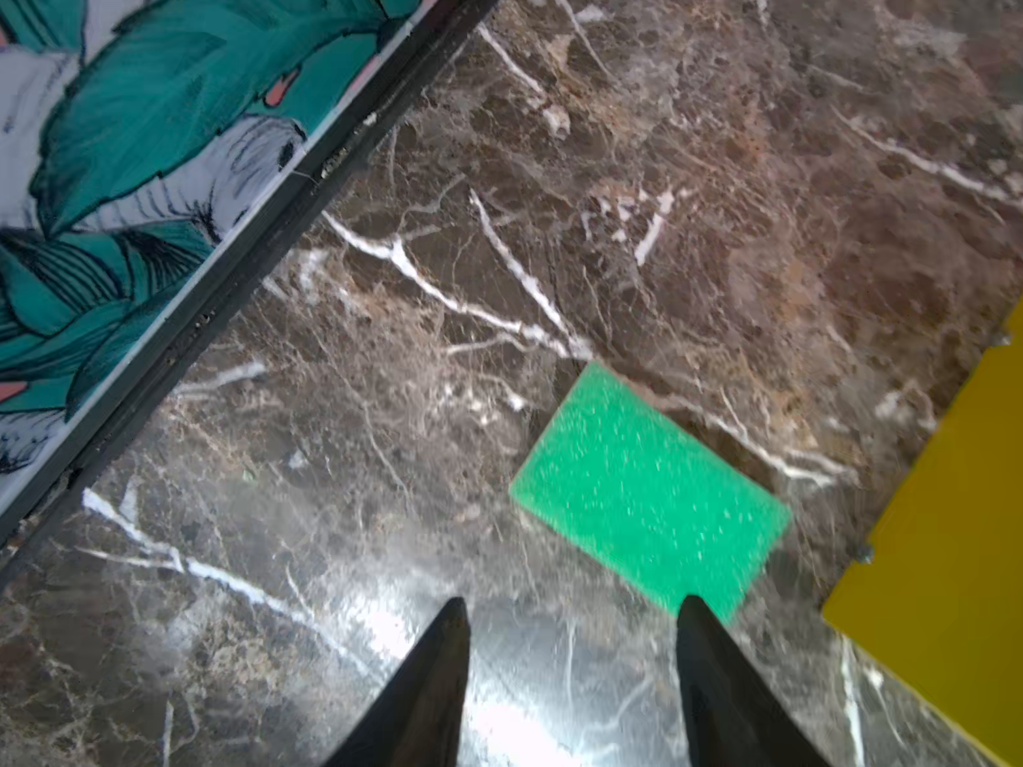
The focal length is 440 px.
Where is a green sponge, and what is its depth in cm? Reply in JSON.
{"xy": [623, 484], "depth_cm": 19.8}
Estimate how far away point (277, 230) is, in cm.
26.2
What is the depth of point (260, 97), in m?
0.22
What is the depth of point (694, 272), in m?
0.23
